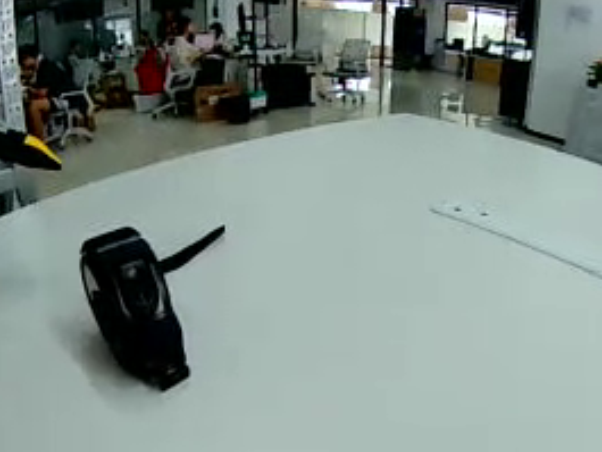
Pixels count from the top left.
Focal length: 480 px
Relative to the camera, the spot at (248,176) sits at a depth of 70.7 cm.
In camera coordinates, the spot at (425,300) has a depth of 39.1 cm.
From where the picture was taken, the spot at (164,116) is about 493.1 cm away.
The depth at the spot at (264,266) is 44.6 cm.
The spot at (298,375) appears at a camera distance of 30.4 cm.
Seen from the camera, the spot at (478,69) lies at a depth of 567.0 cm.
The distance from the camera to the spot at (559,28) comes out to 463.5 cm.
